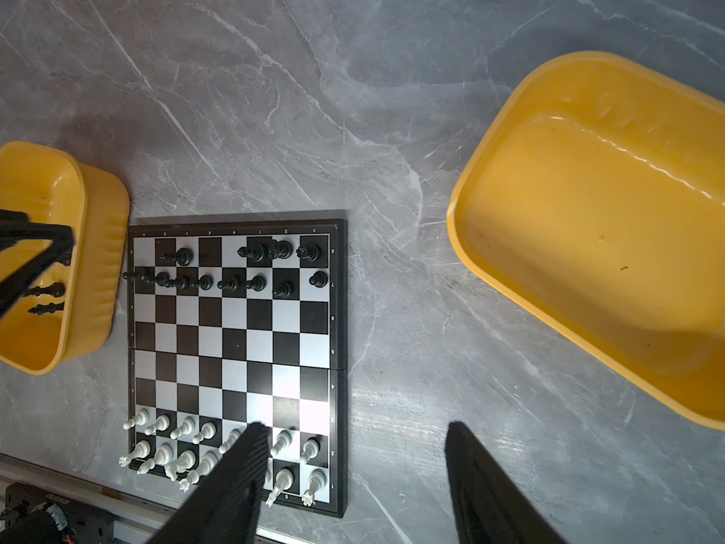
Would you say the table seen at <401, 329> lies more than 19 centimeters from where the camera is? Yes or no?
Yes
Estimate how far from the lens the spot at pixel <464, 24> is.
Close to 28.7 centimeters.
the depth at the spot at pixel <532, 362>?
It's about 28.3 centimeters away.
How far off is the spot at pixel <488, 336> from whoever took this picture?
About 29.1 centimeters from the camera.
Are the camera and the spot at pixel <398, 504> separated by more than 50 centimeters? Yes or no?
No
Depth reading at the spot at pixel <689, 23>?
Its depth is about 24.7 centimeters.
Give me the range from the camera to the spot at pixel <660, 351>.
25.7 centimeters.
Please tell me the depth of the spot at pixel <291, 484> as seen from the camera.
I'd say 32.5 centimeters.
